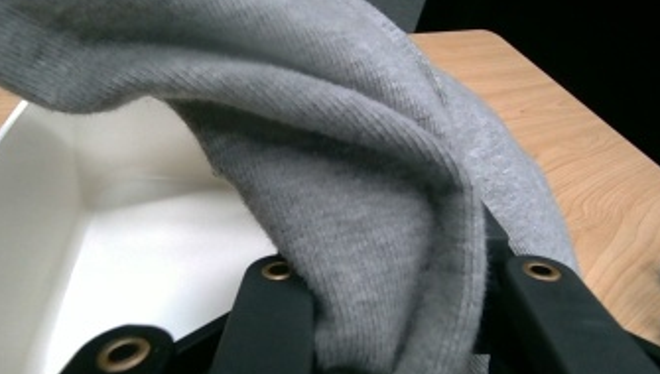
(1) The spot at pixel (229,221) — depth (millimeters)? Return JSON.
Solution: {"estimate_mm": 303}
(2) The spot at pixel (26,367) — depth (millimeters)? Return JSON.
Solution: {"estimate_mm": 216}
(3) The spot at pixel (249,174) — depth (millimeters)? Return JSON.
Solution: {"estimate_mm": 81}
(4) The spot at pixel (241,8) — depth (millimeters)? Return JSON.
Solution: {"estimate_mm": 73}
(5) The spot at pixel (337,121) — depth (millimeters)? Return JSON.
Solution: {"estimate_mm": 74}
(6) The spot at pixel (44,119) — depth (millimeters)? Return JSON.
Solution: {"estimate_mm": 225}
